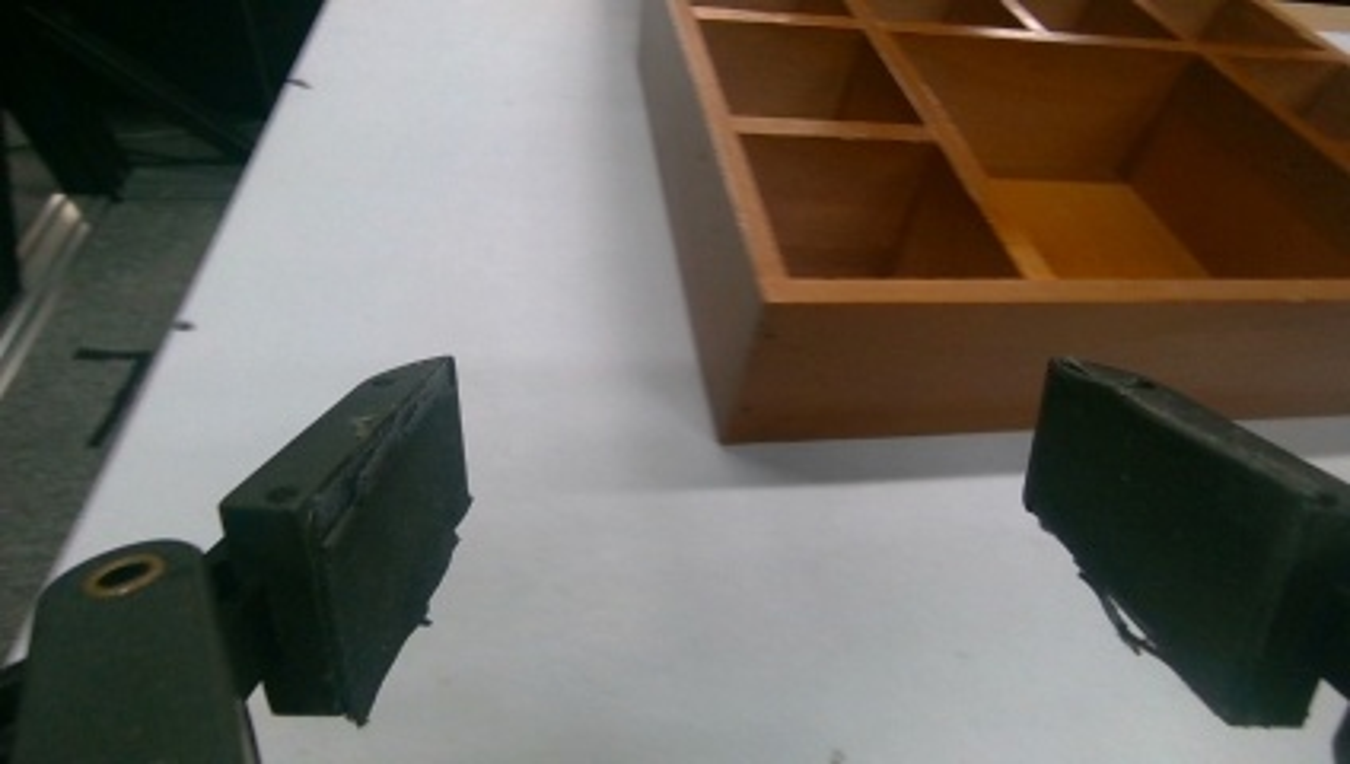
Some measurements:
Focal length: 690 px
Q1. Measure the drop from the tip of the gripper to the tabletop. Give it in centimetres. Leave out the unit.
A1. 5.7

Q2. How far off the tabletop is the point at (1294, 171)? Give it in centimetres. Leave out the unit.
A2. 4.3

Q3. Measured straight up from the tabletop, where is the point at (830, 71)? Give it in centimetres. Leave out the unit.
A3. 3.7

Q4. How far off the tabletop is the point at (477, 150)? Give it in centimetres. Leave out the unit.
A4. 0.0

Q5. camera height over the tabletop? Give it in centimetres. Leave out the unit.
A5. 14.2

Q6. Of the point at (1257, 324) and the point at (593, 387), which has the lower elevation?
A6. point at (593, 387)

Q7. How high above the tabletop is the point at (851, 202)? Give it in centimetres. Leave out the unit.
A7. 3.1

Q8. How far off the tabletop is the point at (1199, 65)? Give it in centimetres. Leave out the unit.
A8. 4.9

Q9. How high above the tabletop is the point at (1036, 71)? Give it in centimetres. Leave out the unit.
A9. 4.2

